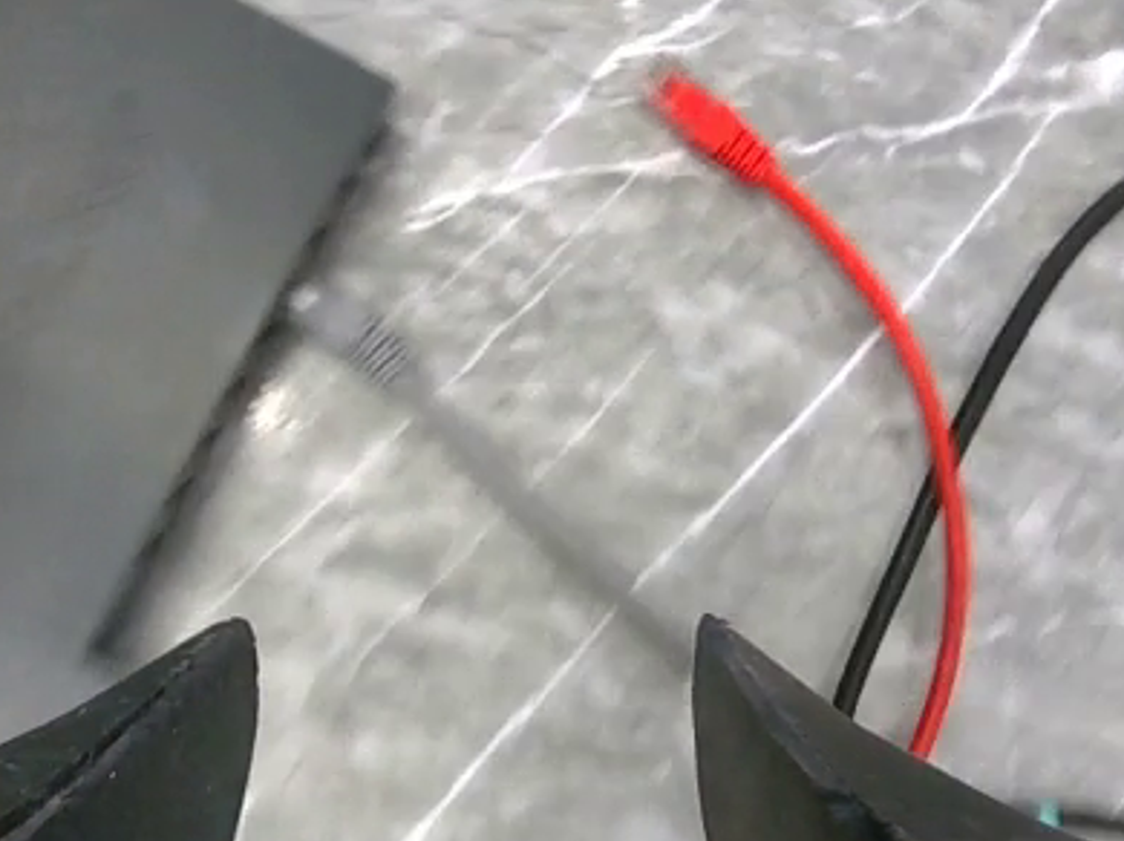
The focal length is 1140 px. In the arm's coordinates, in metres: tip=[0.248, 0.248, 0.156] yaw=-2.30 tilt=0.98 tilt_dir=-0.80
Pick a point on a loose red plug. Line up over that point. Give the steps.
Loose red plug: at (710, 119)
Spot straight below the gripper: (432, 640)
Error right in the image: about 0.072 m
Error up in the image: about 0.138 m
Image right, in the arm's axes = (cos(yaw), sin(yaw)) = (cos(-2.30), sin(-2.30)) = (-0.666, -0.746)
Image up, in the arm's axes = (-sin(yaw), cos(yaw)) = (0.746, -0.666)
Move = error right * image right + error up * image up = 0.072 * (-0.666, -0.746) + 0.138 * (0.746, -0.666) = (0.055, -0.146) m
New position = tip + move = (0.248, 0.248) + (0.055, -0.146) = (0.303, 0.102) m
Length of the move = sqrt(0.055^2 + (-0.146)^2) = 0.156 m
Lined up before moving (within 0.02 m)? 0.156 >= 0.02, so no
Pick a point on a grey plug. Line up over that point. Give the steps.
Grey plug: at (381, 352)
Spot straight below the gripper: (432, 640)
Error right in the image: about -0.014 m
Error up in the image: about 0.074 m
Image right, in the arm's axes = (cos(yaw), sin(yaw)) = (cos(-2.30), sin(-2.30)) = (-0.666, -0.746)
Image up, in the arm's axes = (-sin(yaw), cos(yaw)) = (0.746, -0.666)
Move = error right * image right + error up * image up = -0.014 * (-0.666, -0.746) + 0.074 * (0.746, -0.666) = (0.065, -0.039) m
New position = tip + move = (0.248, 0.248) + (0.065, -0.039) = (0.313, 0.209) m
Length of the move = sqrt(0.065^2 + (-0.039)^2) = 0.076 m
Lined up before moving (within 0.02 m)? 0.076 >= 0.02, so no
